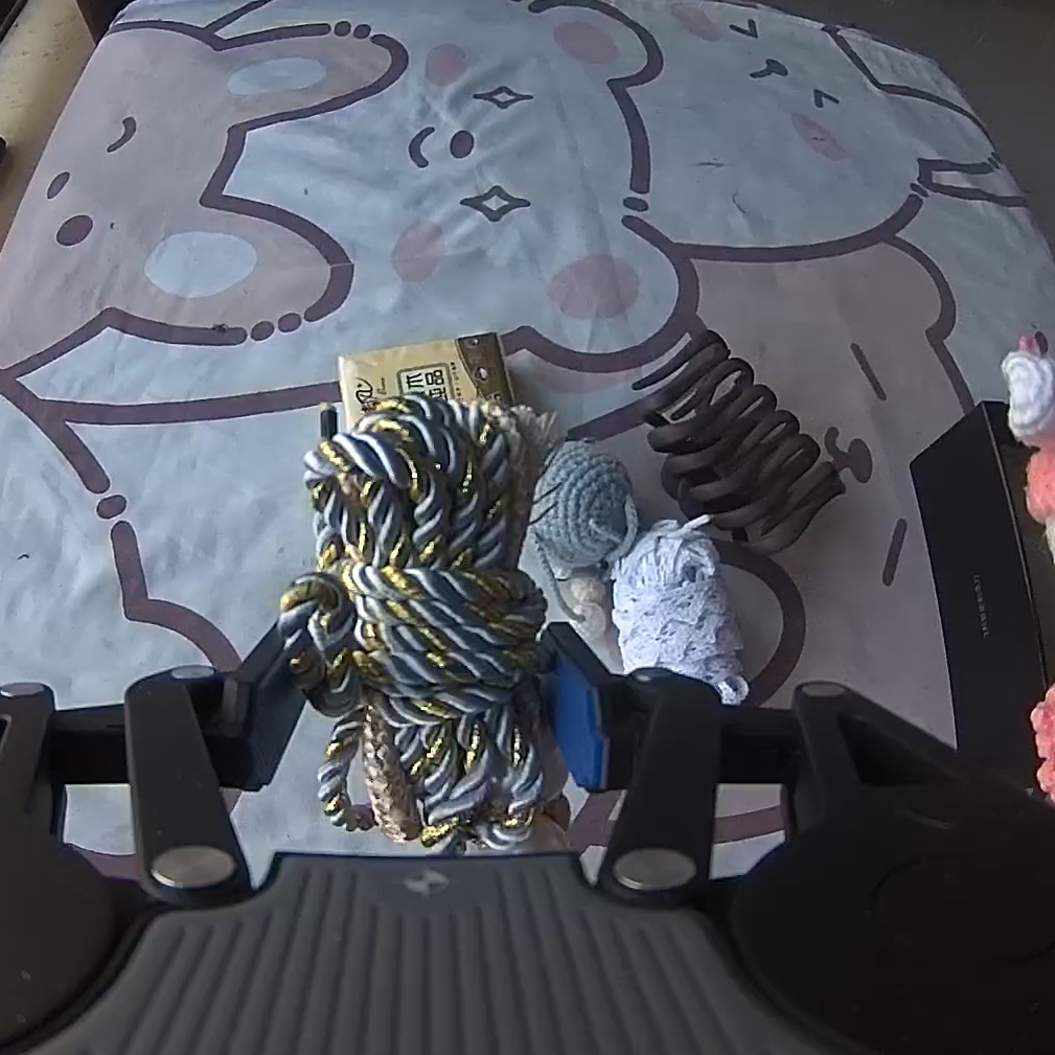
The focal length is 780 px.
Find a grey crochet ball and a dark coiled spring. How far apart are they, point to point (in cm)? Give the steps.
Grey crochet ball: at (585, 519), depth ≈ 29.2 cm
Dark coiled spring: at (741, 462), depth ≈ 30.9 cm
Gap in the image plane ≈ 7.6 cm
Depth gap = 30.9 - 29.2 = 1.7 cm
Straight-line distance = √(gap in the image plane² + depth gap²) = √(7.6² + 1.7²) = 7.8 cm
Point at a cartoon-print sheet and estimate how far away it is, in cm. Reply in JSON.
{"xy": [271, 184], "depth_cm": 43.3}
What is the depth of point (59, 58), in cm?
60.8
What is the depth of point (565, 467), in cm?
29.7
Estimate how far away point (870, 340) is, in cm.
38.7
